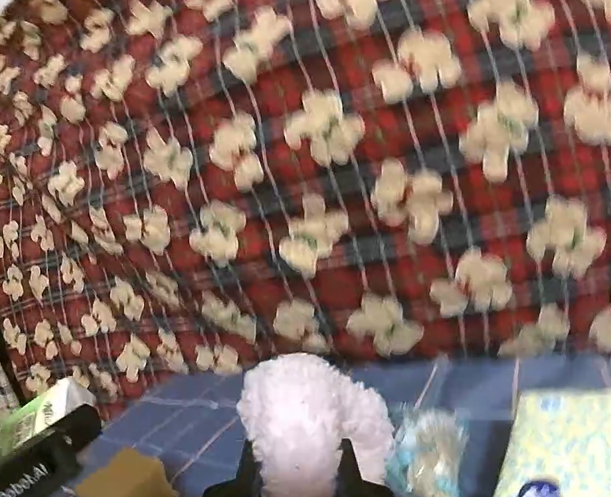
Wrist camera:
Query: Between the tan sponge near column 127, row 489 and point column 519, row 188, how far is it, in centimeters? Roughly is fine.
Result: 40 cm.
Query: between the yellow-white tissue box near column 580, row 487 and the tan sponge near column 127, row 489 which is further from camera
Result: The tan sponge.
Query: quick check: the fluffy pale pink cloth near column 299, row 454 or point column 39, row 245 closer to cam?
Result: The fluffy pale pink cloth near column 299, row 454.
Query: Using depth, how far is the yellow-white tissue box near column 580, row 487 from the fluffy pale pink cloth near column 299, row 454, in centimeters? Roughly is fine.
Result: 15 cm.
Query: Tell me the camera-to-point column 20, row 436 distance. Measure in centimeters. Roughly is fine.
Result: 16 cm.
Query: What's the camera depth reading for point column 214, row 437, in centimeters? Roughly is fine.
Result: 36 cm.
